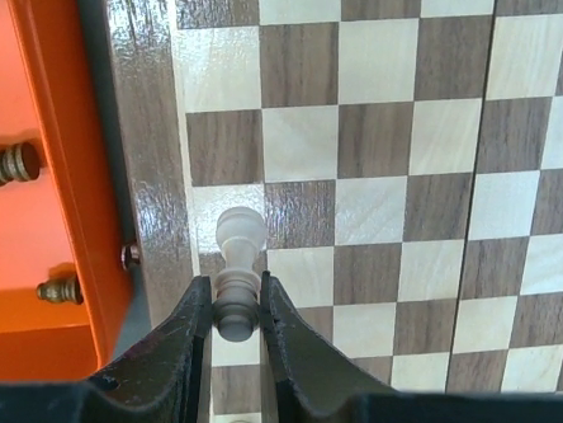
**Question:** If I'm looking through this camera, how far away is pixel 342,233? Reply in plain English.
**Answer:** Depth: 22 cm.

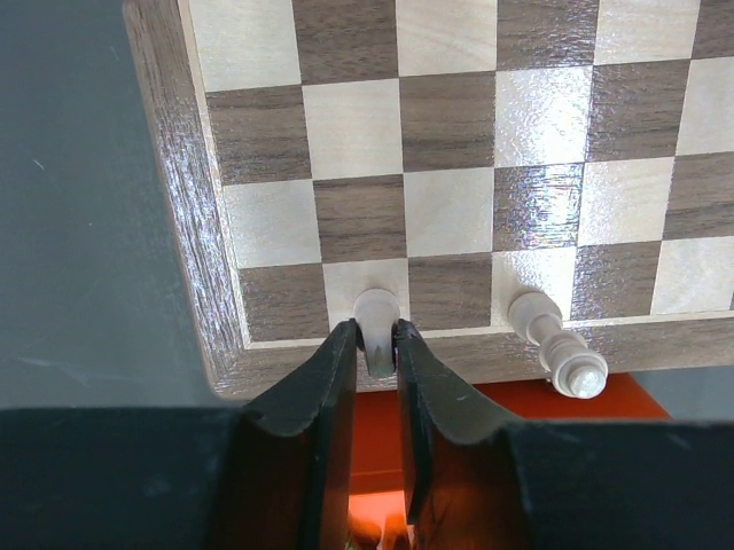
**Question:** If I'm looking through this camera, how far away is pixel 343,511? Reply in plain English.
**Answer:** Depth: 10 cm.

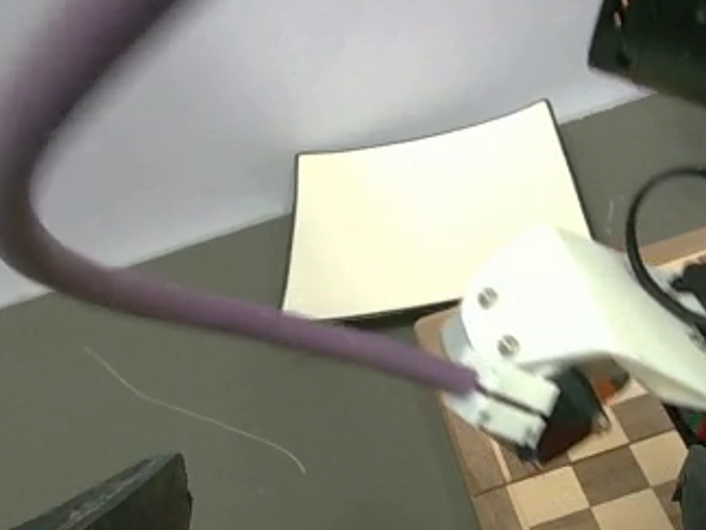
**Question:** If I'm looking through this camera, how far away is pixel 99,389? Reply in plain English.
**Answer:** Depth: 60 cm.

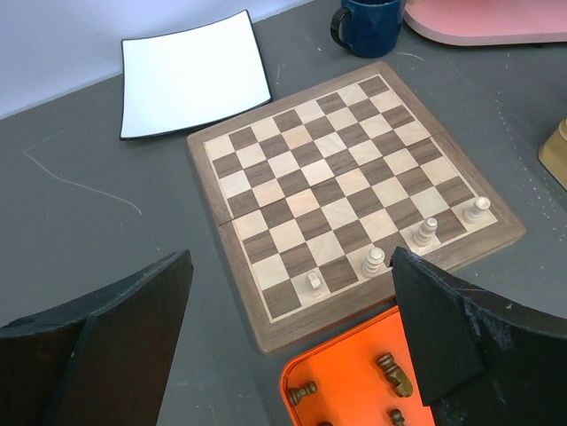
**Question:** If I'm looking through this camera, how far away is pixel 384,393? Reply in plain English.
**Answer:** Depth: 31 cm.

